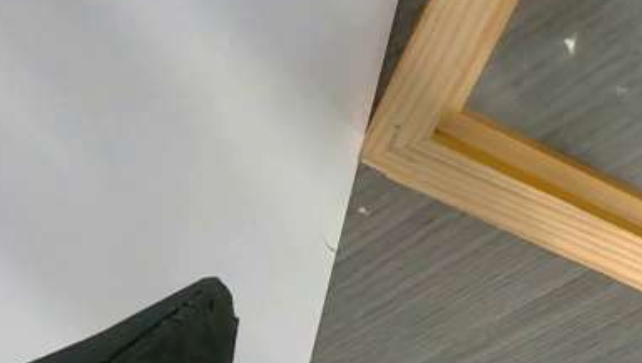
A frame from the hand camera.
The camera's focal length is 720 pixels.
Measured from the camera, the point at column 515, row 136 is 19.6 centimeters away.
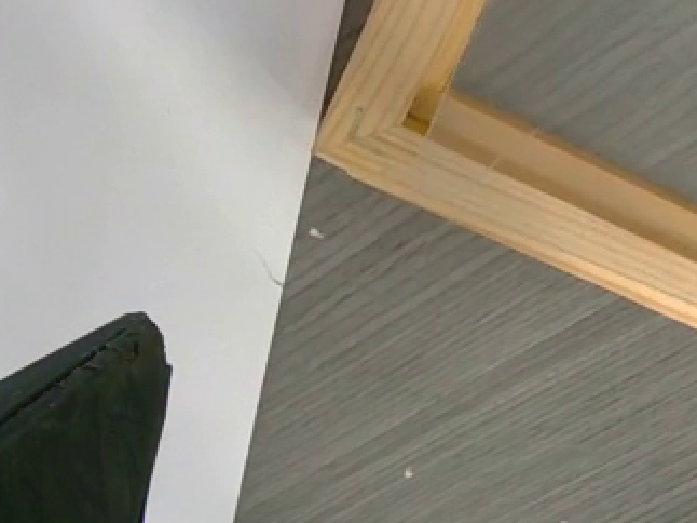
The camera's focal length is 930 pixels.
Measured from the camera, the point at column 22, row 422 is 10.6 centimeters away.
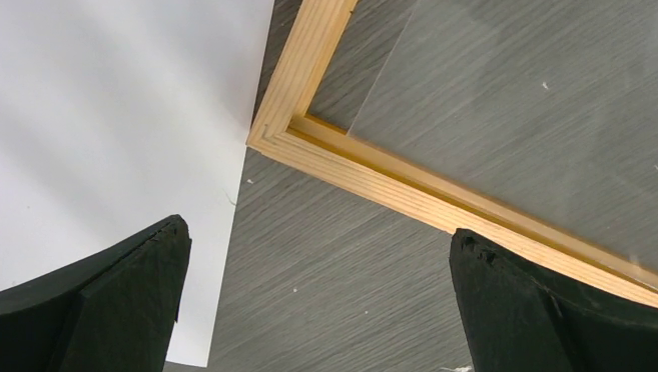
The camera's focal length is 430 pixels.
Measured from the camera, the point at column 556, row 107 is 20.6 centimeters away.
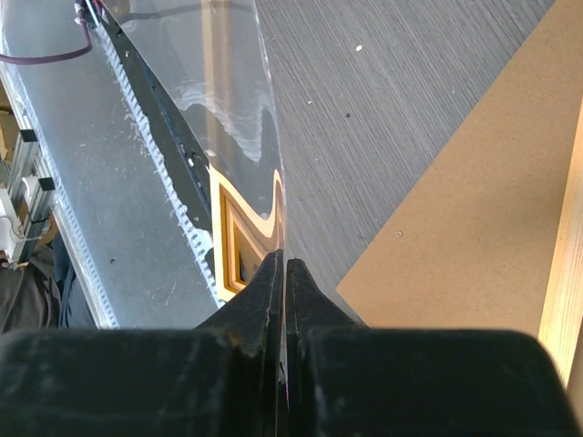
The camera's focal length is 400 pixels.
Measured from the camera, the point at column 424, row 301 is 30.4 centimeters away.
